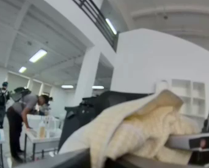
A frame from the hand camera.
What's the depth of the spot at (46, 129) in this frame? A rough figure will do. The spot at (46, 129) has a depth from the camera of 1.1 meters.
Which object lies further away from the lens, the spot at (152, 63) or the spot at (52, 24)? From the camera's viewpoint, the farther of the spot at (152, 63) and the spot at (52, 24) is the spot at (152, 63).
Which of the spot at (97, 59) or the spot at (69, 81) is the shorter distance from the camera? Between the spot at (69, 81) and the spot at (97, 59), the nearer to the camera turns out to be the spot at (97, 59).
Is the spot at (129, 45) less than 5 meters from the camera? yes
